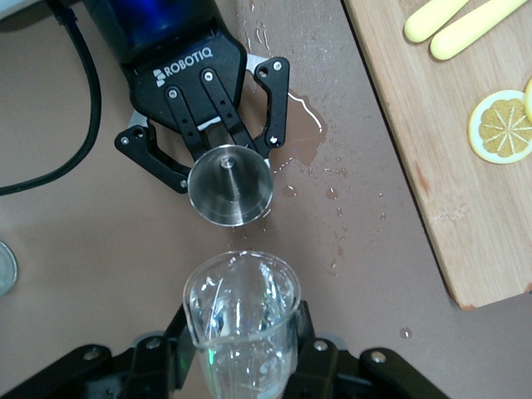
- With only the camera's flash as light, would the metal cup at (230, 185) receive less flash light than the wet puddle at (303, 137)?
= no
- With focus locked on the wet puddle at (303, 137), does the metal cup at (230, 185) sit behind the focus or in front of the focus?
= in front of the focus
